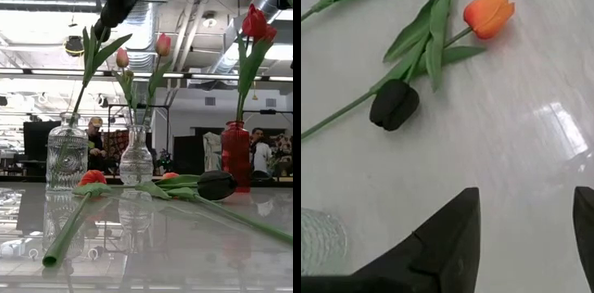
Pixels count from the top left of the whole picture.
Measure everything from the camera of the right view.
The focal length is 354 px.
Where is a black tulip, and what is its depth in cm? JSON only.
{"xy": [394, 107], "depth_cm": 29.2}
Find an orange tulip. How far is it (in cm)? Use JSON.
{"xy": [490, 12], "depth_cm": 30.6}
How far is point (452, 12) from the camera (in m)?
0.34
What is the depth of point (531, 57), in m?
0.32
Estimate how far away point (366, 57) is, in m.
0.34
